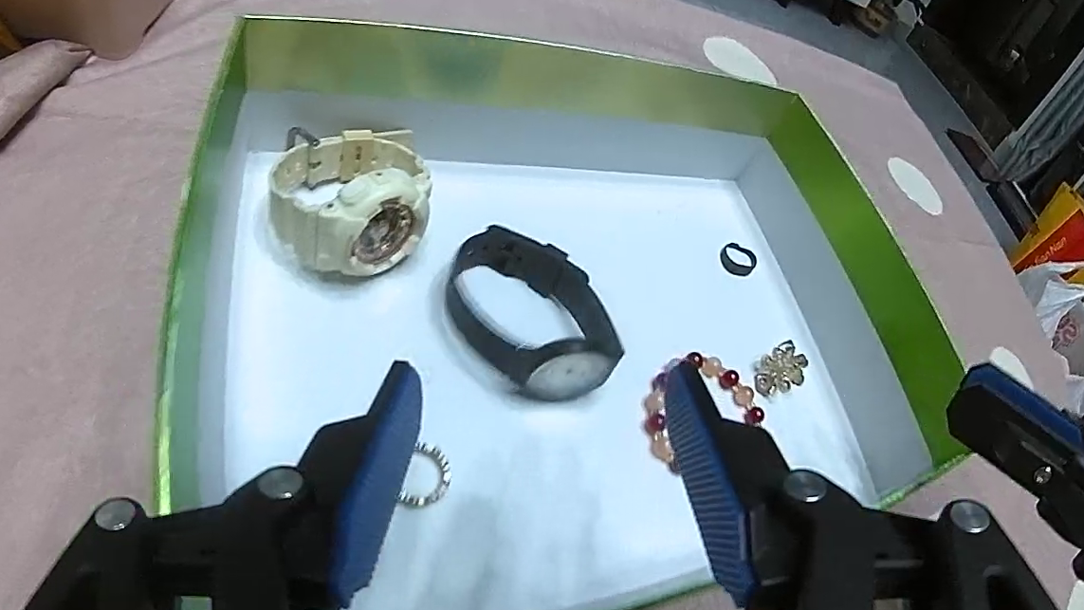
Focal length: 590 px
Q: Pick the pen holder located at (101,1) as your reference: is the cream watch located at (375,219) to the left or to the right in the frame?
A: right
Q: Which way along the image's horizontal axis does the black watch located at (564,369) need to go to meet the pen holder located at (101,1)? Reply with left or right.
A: left
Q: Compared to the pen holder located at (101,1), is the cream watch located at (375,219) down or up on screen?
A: down
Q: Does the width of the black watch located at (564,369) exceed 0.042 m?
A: Yes
